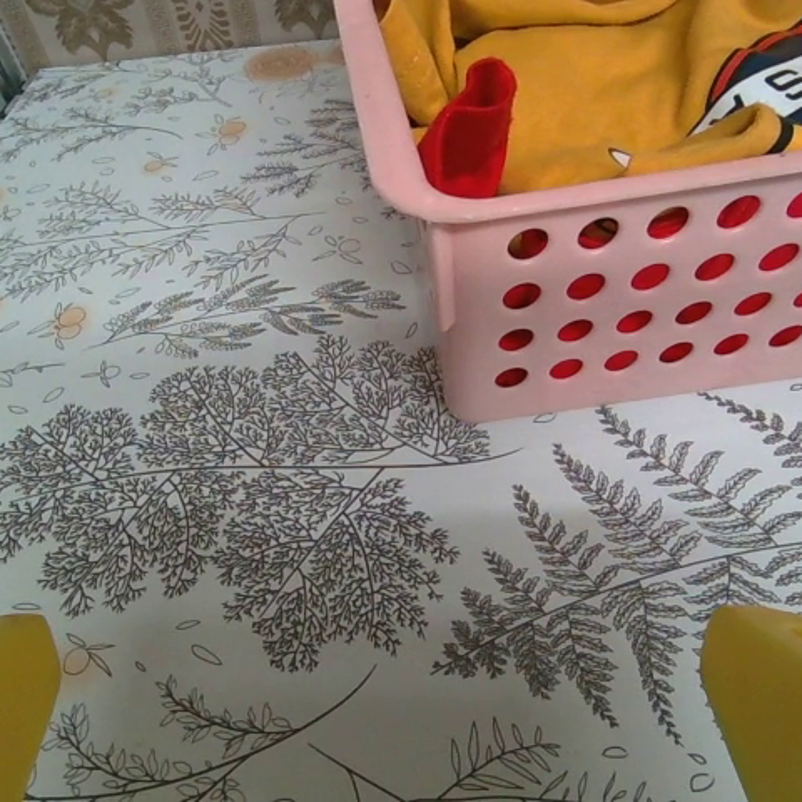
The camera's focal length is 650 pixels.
<question>Pushing the basket located at (766,279) from its left side in the image, would it travel toward the middle or the edge of the photo?</question>
<answer>The edge</answer>
<question>To drop the basket located at (766,279) out of the shot soonest, which way should the camera pan, left or right?</question>
<answer>Left</answer>
<question>To tow the cloth located at (635,87) toward the nearer side edge of the picture, do you pull it left?</question>
<answer>No</answer>
<question>To slip past the cloth located at (635,87) without contact, should the gripper travel along the left or right part of the frame?</question>
<answer>Left</answer>
